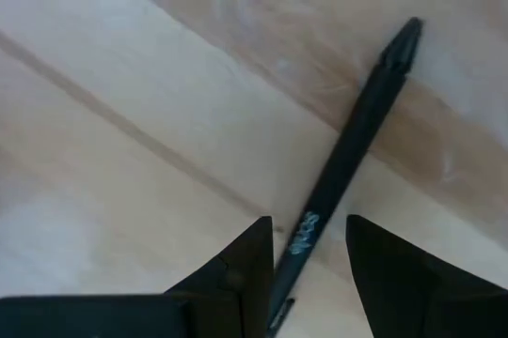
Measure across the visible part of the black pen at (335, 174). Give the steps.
Real size: about 1.0 cm
Opposite edges: (323, 168), (350, 182)
Size in the image = sqrt((350 - 323)^2 + (182 - 168)^2) = 30 px
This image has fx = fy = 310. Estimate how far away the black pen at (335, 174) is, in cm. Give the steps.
Depth = focal length * real size / size in the image = 310 * 1.0 / 30 = 10.3 cm
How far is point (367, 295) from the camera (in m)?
0.09
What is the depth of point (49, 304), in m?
0.04
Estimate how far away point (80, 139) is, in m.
0.12
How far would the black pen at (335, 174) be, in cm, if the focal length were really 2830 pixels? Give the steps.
Depth = focal length * real size / size in the image = 2830 * 1.0 / 30 = 94.3 cm
